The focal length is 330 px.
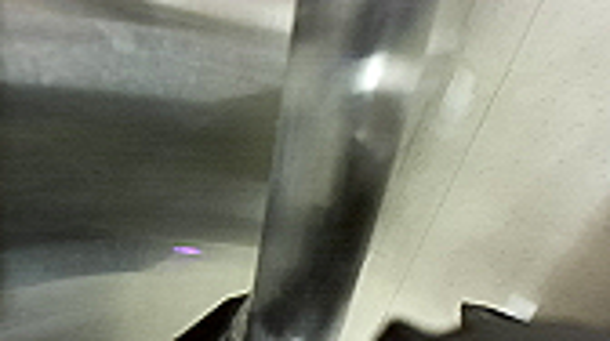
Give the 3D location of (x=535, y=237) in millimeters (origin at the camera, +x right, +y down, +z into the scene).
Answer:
(507, 148, 720)

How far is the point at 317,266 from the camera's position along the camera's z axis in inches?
4.10

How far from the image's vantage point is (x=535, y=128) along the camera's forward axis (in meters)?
0.703

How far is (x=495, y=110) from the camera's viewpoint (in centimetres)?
73.5

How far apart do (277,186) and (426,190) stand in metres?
0.797

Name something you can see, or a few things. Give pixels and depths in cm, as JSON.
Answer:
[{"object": "handle", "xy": [346, 165], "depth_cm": 9.3}]

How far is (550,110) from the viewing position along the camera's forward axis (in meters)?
0.687

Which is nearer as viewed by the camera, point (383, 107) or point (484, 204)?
point (383, 107)

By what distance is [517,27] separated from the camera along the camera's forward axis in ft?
2.276

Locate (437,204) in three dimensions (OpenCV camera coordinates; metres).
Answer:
(0.333, 0.087, 0.823)

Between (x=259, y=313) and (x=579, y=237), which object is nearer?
(x=259, y=313)

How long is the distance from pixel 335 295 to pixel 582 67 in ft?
2.648

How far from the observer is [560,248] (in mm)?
700

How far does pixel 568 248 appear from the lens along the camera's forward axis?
69.4cm

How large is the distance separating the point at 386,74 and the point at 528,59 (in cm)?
78.7

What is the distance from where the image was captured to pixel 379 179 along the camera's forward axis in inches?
3.93

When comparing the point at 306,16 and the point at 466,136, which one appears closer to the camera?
the point at 306,16

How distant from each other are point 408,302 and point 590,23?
2.480ft
